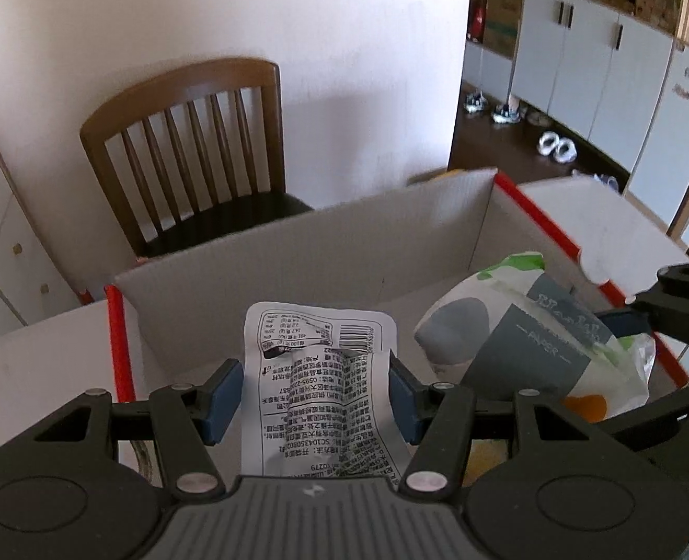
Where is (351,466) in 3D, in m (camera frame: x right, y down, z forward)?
(0.003, 0.063, 0.123)

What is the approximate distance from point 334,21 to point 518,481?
0.983 metres

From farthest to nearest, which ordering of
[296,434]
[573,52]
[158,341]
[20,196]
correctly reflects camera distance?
[573,52]
[20,196]
[158,341]
[296,434]

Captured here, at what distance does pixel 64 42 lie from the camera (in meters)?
0.539

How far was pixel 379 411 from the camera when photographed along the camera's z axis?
5.24 inches

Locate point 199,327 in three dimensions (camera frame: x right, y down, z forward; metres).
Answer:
(-0.095, 0.031, 0.245)

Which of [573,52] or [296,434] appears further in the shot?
[573,52]

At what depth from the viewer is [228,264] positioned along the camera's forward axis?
0.223 metres

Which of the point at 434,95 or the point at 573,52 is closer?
the point at 434,95

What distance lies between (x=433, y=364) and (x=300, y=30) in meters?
0.872

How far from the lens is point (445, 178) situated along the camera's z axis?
25.6 cm

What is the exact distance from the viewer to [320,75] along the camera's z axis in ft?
2.889

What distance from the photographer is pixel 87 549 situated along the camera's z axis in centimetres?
3.6

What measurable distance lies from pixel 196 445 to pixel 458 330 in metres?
0.127

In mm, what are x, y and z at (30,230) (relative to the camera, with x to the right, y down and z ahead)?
(-764, -120, 725)

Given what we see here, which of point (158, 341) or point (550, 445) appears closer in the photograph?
point (550, 445)

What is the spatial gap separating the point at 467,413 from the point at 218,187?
93.4 centimetres

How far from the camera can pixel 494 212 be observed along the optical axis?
287 mm

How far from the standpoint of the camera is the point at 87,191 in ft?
2.614

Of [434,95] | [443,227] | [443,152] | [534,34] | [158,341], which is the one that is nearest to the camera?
[158,341]

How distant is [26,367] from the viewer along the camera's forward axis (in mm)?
260

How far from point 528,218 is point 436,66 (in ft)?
3.132

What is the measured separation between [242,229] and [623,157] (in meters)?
1.970
